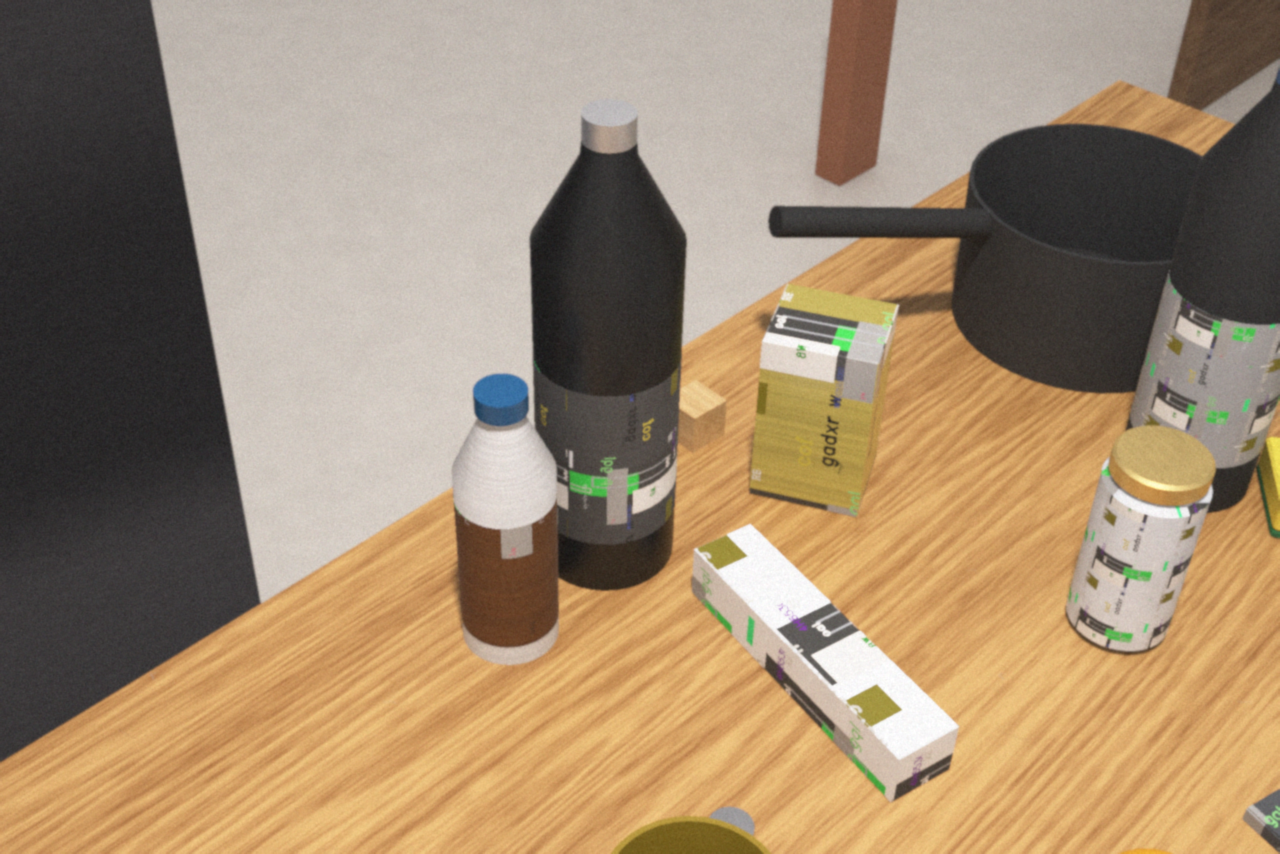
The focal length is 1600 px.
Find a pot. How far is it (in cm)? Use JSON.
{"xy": [1031, 281], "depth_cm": 114.0}
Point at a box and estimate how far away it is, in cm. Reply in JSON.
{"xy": [821, 398], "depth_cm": 101.4}
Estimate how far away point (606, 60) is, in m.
3.258
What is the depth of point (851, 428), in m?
1.021
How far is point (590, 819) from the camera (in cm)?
87.2
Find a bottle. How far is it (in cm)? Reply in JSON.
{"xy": [609, 355], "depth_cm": 89.2}
